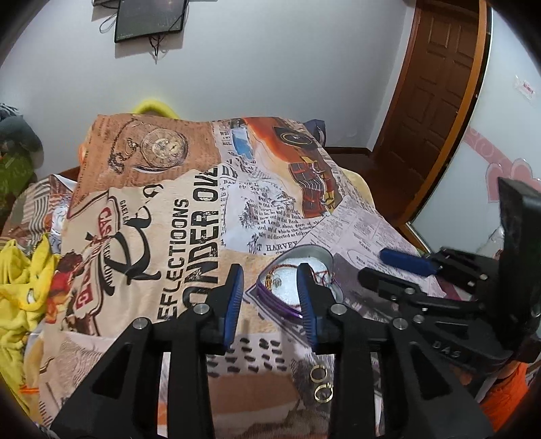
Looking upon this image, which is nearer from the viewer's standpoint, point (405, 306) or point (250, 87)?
point (405, 306)

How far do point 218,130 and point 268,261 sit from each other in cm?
57.3

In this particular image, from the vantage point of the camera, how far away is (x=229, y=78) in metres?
1.075

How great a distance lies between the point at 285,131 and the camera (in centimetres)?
66.6

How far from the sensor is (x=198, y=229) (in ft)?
0.918

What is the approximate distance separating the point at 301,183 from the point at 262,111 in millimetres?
1134

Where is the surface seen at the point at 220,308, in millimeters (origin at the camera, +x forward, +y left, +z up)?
(83, 22, -40)

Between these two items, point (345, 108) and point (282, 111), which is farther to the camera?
point (345, 108)

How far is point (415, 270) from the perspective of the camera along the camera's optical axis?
146 millimetres

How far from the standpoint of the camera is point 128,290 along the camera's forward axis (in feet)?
0.599

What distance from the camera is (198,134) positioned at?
0.600 metres

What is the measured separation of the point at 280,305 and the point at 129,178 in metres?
0.399

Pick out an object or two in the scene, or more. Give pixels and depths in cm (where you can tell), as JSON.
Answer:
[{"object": "printed blanket", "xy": [189, 209], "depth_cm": 29.7}, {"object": "brown door", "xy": [436, 84]}]

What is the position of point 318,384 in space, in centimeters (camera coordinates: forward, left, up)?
(15.8, -4.8, -17.2)

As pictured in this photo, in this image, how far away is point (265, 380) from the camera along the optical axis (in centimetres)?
15.1

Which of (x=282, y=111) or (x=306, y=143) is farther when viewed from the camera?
(x=282, y=111)

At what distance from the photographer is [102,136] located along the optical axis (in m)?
0.389

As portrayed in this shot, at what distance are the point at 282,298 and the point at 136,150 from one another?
18.26 inches
